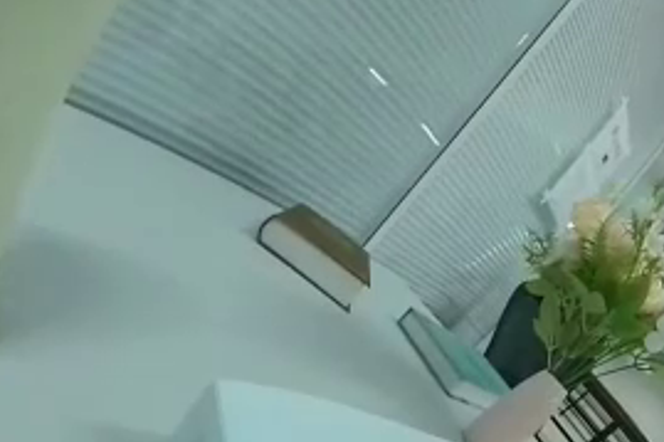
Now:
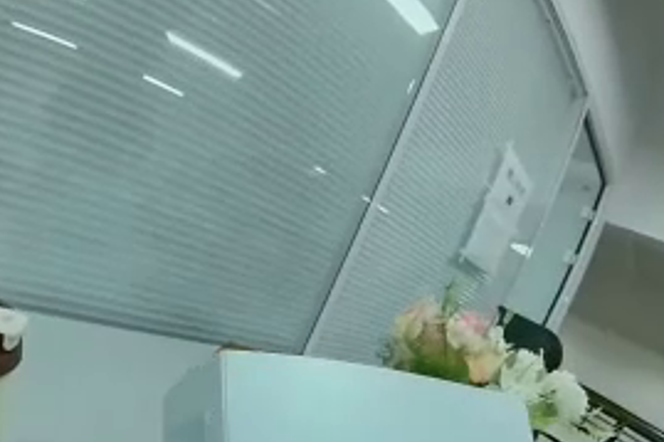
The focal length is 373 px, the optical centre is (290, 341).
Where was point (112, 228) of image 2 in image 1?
[195, 27]
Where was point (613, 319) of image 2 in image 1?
hidden
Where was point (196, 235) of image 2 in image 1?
[290, 68]
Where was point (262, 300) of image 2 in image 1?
[338, 171]
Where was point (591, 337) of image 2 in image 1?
hidden
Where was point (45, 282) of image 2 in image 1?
[94, 75]
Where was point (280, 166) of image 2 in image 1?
[405, 22]
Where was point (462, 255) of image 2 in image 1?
[544, 198]
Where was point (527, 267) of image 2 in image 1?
hidden
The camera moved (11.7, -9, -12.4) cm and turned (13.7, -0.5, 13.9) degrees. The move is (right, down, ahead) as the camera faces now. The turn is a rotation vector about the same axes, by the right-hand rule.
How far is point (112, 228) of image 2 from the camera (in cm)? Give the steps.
In image 1: (195, 27)
Lens distortion: too large to triangulate
Estimated depth ≈ 70.8 cm
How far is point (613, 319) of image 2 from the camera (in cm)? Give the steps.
In image 1: hidden, so can't triangulate
Estimated depth ≈ 409.6 cm
